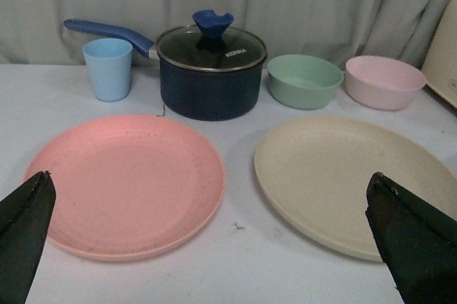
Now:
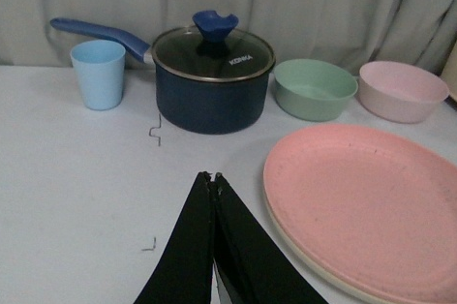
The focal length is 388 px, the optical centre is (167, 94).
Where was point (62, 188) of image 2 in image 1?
[78, 166]
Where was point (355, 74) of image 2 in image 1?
[342, 67]
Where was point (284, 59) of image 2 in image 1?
[276, 54]
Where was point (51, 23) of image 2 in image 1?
[65, 24]
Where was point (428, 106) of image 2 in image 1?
[408, 95]
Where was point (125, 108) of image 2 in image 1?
[132, 100]
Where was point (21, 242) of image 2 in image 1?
hidden
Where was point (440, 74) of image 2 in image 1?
[420, 65]
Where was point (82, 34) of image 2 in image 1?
[93, 33]
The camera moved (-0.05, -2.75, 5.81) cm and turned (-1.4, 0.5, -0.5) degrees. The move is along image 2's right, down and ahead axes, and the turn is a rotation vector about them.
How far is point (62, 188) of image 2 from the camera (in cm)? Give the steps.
Match in image 1: (78, 166)
Lens distortion: small
Corrected for the turn = (78, 166) rotated by (1.4, -0.5, 0.5) degrees = (74, 156)
Disparity in y = 156 - 188 = -32 px
Pixels from centre = 156 - 94 = 62 px
Depth = (focal length * move down - pixels from centre * move ahead) / disparity = (388 * (-2.75) - 62 * 5.81) / (-32) = (-1067 - 360.22) / (-32) = -1427.22 / (-32) = 44.6 cm
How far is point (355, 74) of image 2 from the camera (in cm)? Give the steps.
Match in image 1: (342, 67)
Lens distortion: small
Corrected for the turn = (342, 67) rotated by (1.4, -0.5, 0.5) degrees = (339, 59)
Disparity in x = 339 - 355 = -16 px
Pixels from centre = 339 - 167 = 172 px
Depth = (focal length * move right - pixels from centre * move ahead) / disparity = (388 * (-0.05) - 172 * 5.81) / (-16) = (-19.4 - 999.32) / (-16) = -1018.72 / (-16) = 63.7 cm
